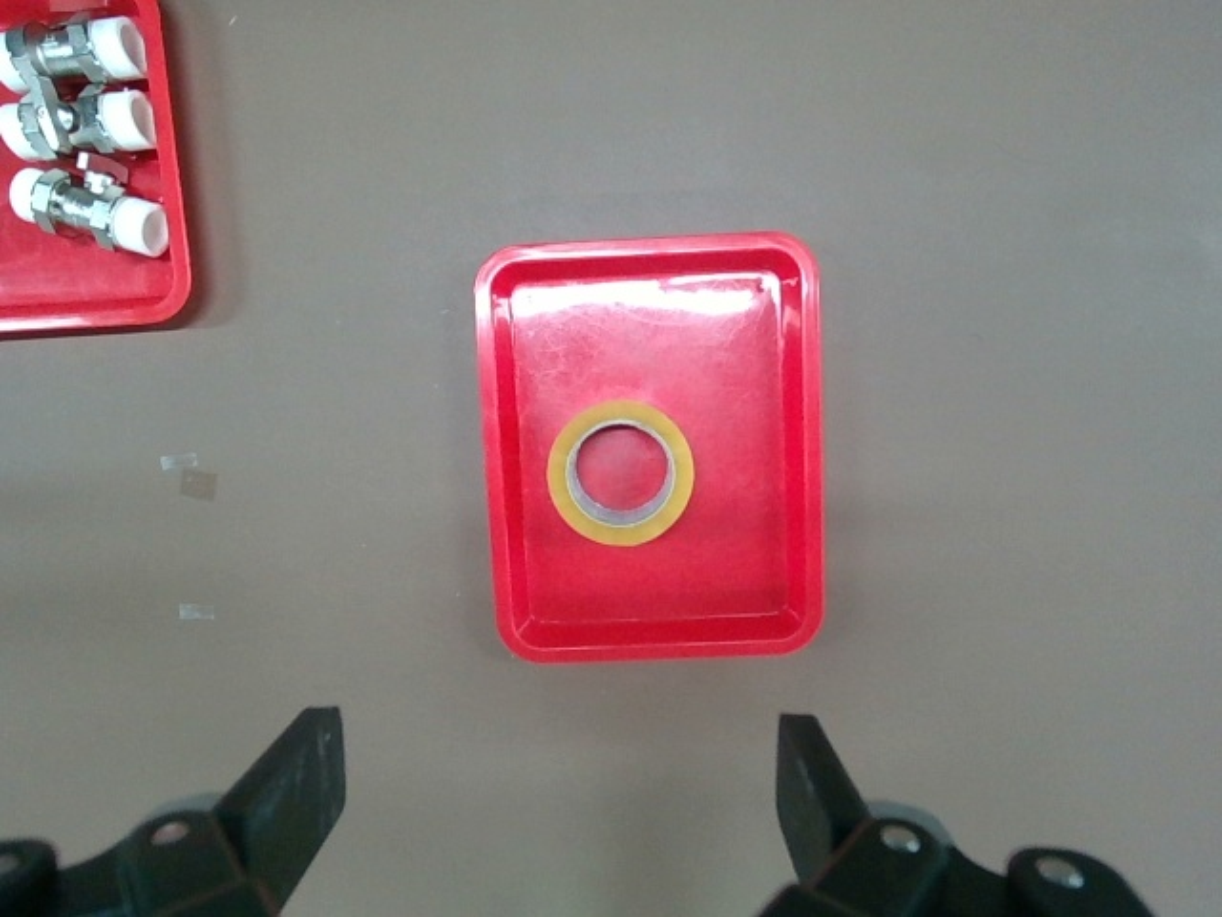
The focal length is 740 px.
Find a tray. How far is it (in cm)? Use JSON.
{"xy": [764, 572], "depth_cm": 61.7}
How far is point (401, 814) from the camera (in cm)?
65.4
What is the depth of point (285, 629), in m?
0.635
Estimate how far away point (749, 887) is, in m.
0.654
